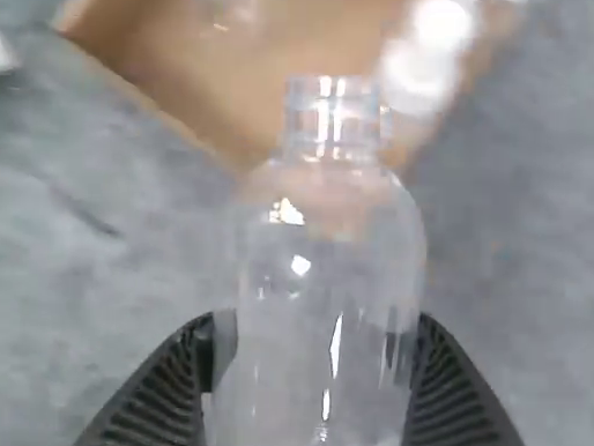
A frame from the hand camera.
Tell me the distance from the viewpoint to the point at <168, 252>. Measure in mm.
313 millimeters
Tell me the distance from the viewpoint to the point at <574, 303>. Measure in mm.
361 millimeters
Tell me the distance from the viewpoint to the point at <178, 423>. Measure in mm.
97 millimeters
